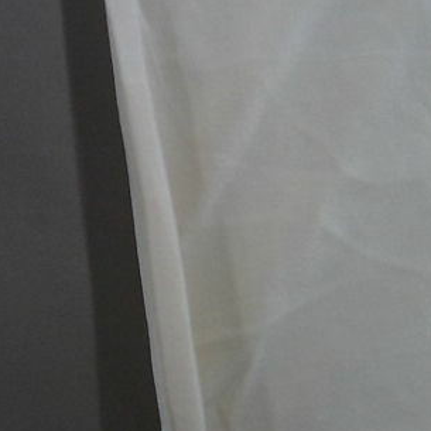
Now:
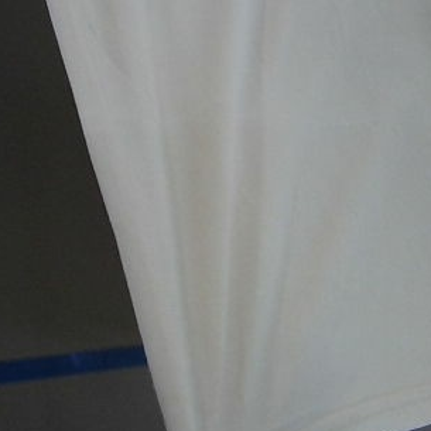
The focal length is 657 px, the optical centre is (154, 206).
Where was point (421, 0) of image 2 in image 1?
out of view
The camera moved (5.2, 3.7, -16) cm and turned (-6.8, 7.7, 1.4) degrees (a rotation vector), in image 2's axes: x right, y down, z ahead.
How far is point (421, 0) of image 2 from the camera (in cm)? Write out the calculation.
In image 1: out of view, so can't triangulate
Depth by eye: about 35.4 cm
